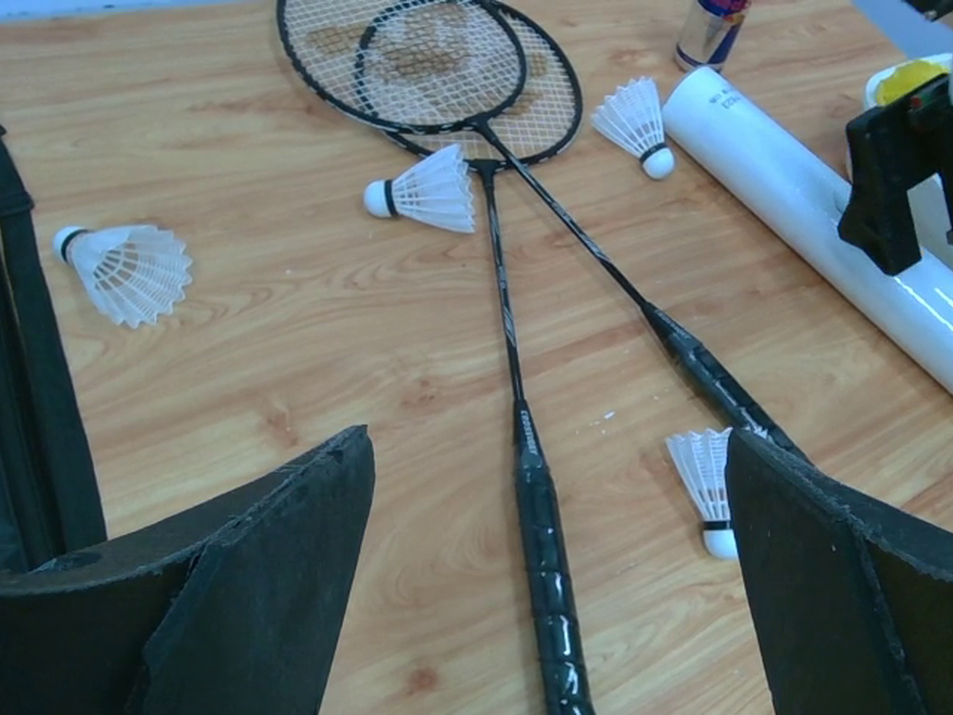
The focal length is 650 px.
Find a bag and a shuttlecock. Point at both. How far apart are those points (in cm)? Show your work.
Bag: at (6, 495), depth ≈ 33.1 cm
Shuttlecock: at (128, 259), depth ≈ 39.7 cm
Offset across the image ≈ 13.5 cm
Depth offset = 39.7 − 33.1 = 6.6 cm
Total distance = √(offset across the image² + depth offset²) = √(13.5² + 6.6²) = 15.0 cm
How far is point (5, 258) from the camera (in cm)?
40.9
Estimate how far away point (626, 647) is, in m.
0.367
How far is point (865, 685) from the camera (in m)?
0.083
